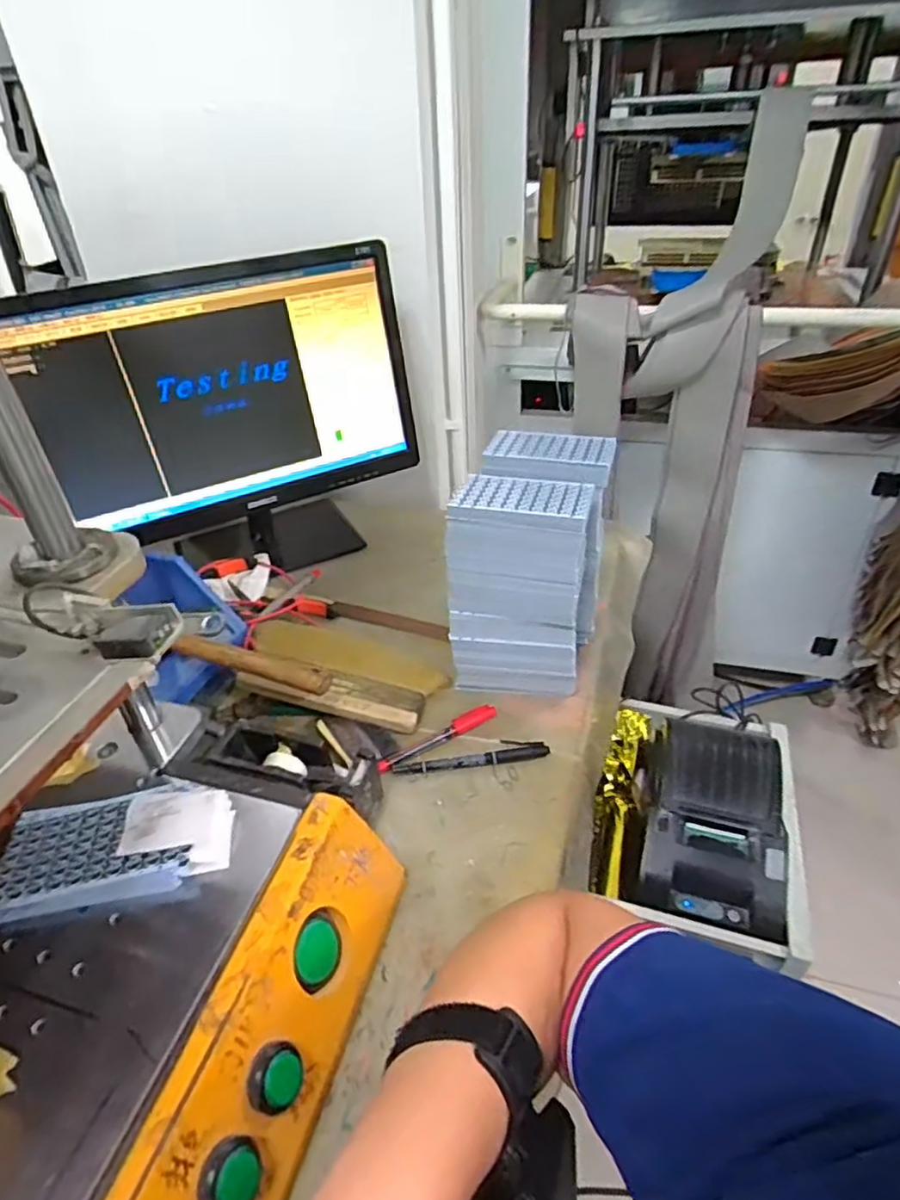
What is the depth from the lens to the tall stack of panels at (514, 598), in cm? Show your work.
Edge pixels: (522, 478), (522, 694)
Physical size parallel to the image plane ≈ 20.4 cm
Size in the image = 694 − 478 = 216 px
Focal length ≈ 640 px
Distance = focal length × physical size ÷ size in the image = 640 × 20.4 ÷ 216 = 60.4 cm
